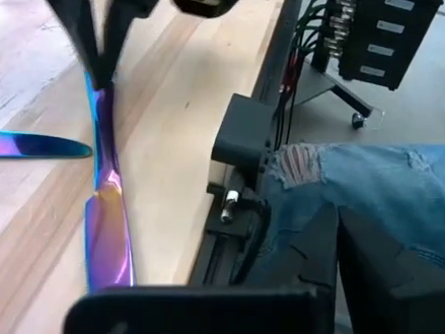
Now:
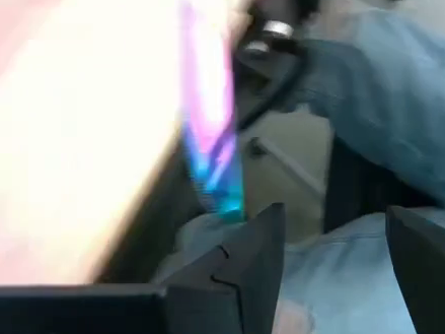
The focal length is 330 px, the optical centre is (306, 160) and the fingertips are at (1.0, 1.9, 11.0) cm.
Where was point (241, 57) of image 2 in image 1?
[217, 226]
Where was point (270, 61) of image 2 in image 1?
[236, 223]
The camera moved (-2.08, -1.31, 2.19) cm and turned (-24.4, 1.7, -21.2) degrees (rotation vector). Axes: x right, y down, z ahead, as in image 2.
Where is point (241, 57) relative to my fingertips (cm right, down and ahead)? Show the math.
Match in image 1: (217, 226)
Lens distortion: small
Corrected for the turn = (217, 226) rotated by (24.4, -1.7, 21.2) degrees = (212, 46)
Disparity in x = 212 - 241 = -29 px
Pixels from centre = 212 - 306 = -94 px
Depth = (focal length * move right - pixels from centre * move ahead) / disparity = (330 * (-2.08) - (-94) * 2.19) / (-29) = (-686.4 - (-205.86)) / (-29) = -480.54 / (-29) = 16.6 cm
Right of the camera = (x - centre x) * depth / focal length = (241 - 306) * 16.6 / 330 = -3.3 cm
Down from the camera = (y - centre y) * depth / focal length = (57 - 160) * 16.6 / 330 = -5.2 cm
From the fingertips = (right, down, depth) - fingertips = (-3.3, -5.2, 16.6) - (1.0, 1.9, 11.0) = (-4.3, -7.1, 5.6) cm
Is that point where the fingertips would close? no
